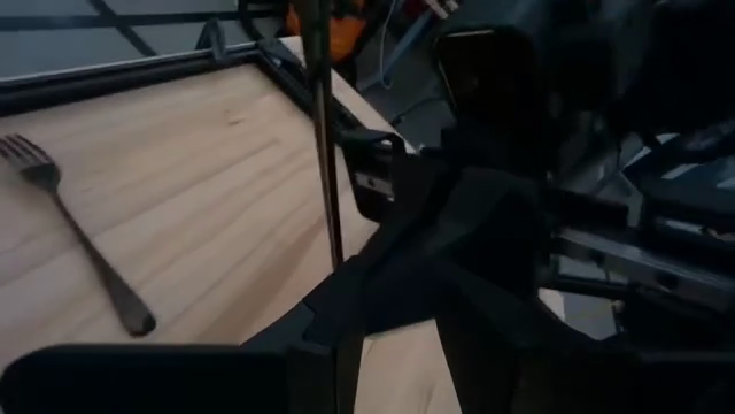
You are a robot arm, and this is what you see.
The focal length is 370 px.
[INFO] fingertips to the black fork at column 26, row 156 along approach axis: 201 mm
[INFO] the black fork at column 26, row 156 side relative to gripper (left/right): Left
